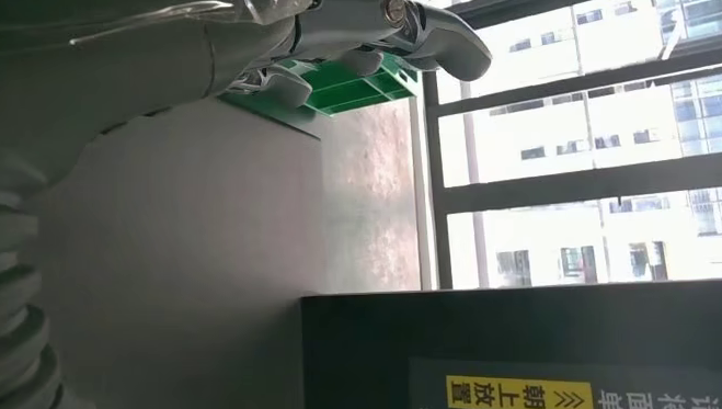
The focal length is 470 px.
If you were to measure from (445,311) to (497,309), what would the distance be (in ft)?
0.125

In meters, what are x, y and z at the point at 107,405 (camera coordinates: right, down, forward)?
(-0.124, 0.098, 0.236)

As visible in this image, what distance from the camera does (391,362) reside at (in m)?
0.362

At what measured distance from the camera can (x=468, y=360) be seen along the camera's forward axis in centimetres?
33.5

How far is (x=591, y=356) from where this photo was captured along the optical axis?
0.300 metres

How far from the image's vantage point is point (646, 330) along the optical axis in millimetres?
287

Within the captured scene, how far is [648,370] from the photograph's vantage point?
285 millimetres

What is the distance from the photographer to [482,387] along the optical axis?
329 mm

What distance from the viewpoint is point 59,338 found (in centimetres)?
21.5

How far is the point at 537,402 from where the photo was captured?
31.2cm

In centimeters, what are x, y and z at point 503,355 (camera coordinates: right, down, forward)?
(9.7, 10.3, 32.5)

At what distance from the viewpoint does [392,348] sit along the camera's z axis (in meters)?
0.363

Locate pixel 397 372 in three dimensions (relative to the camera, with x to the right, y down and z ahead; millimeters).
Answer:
(27, 126, 359)
